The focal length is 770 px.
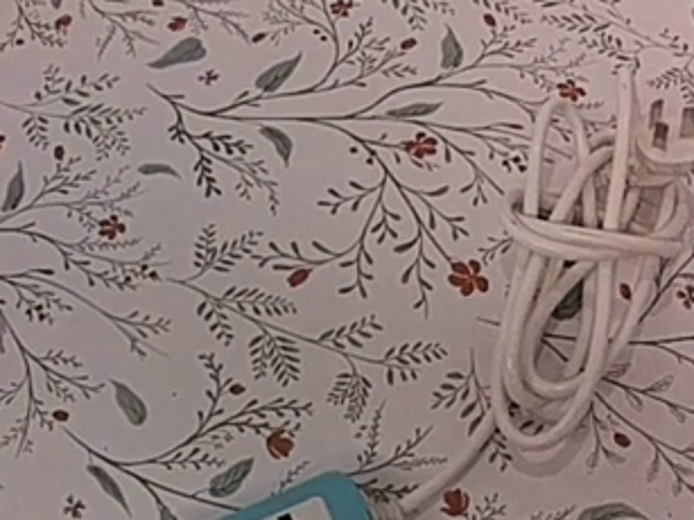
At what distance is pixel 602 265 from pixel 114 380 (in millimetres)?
227

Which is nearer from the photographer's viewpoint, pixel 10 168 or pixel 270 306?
pixel 270 306

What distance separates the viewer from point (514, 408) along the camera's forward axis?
1.083 feet

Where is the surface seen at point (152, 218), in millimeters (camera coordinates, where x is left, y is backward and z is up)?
(98, -384, 22)

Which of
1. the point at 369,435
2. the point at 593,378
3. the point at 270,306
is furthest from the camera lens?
the point at 270,306

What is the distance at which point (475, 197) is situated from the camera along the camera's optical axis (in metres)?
0.38

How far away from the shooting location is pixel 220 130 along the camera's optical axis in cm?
40.3

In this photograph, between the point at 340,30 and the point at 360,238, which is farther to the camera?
the point at 340,30

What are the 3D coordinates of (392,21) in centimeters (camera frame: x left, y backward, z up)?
(-2.7, -42.8, 13.6)

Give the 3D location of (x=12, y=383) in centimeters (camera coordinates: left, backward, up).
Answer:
(16.4, -35.1, -5.9)

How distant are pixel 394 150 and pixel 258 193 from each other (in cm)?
7.2

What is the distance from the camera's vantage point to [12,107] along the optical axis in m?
0.42

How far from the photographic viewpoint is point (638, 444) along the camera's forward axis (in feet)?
1.06

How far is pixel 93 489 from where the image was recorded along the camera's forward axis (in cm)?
32.7

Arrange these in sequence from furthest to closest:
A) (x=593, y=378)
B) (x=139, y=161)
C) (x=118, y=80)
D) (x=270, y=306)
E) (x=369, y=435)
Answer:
(x=118, y=80)
(x=139, y=161)
(x=270, y=306)
(x=369, y=435)
(x=593, y=378)

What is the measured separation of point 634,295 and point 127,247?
24.2 centimetres

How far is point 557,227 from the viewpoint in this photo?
313 millimetres

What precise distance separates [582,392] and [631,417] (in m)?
0.05

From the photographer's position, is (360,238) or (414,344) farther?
(360,238)

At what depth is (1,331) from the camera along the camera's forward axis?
36.3 cm

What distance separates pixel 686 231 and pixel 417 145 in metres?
0.14

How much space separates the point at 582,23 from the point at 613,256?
0.586 ft

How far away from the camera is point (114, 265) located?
37.4cm
